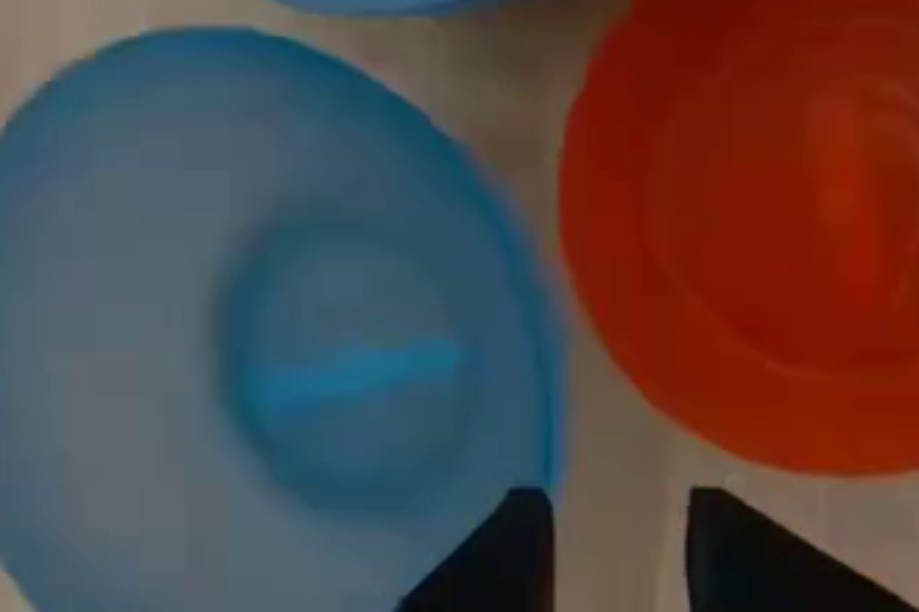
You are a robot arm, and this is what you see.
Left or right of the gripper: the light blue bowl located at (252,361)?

left

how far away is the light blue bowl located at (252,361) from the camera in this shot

286 millimetres

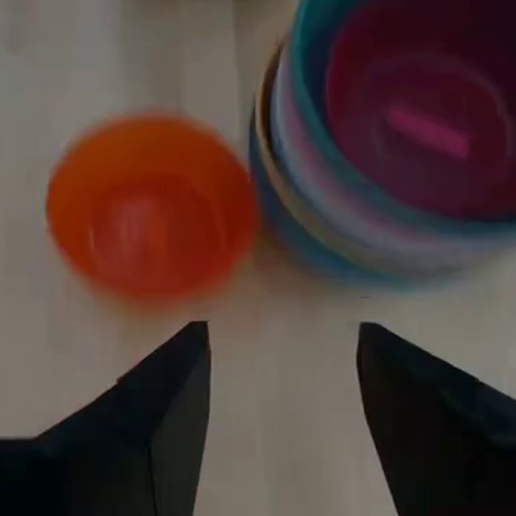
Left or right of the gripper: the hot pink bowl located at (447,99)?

right

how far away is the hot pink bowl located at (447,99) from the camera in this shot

250 millimetres

